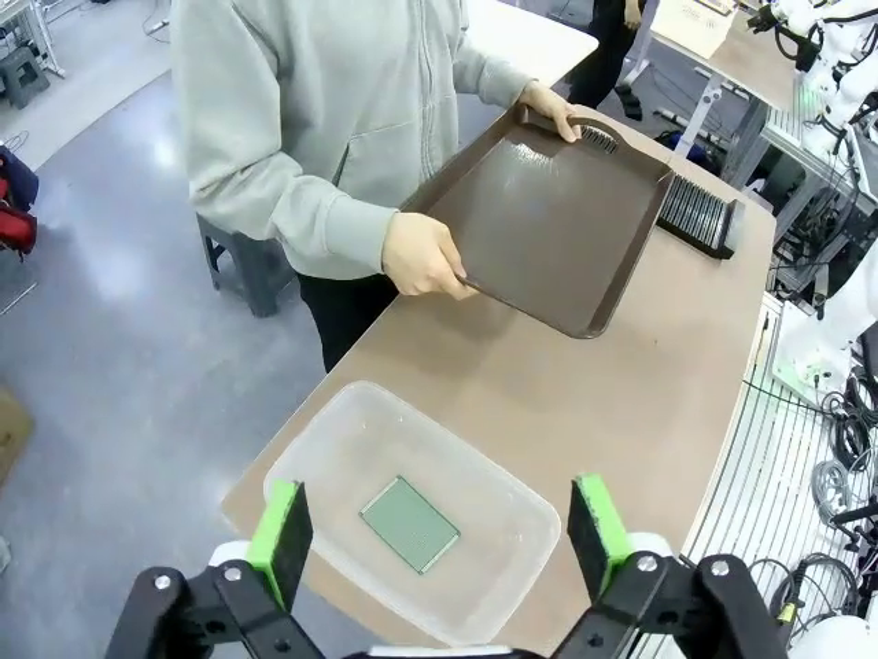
Length of the PCB seen at 409,522 (longest side)?
Options: 11.7 cm | 21.5 cm
Answer: 11.7 cm
What's the z-distance of the PCB seen at 409,522 from the camera?
Options: 64.2 cm | 101.0 cm
Answer: 64.2 cm
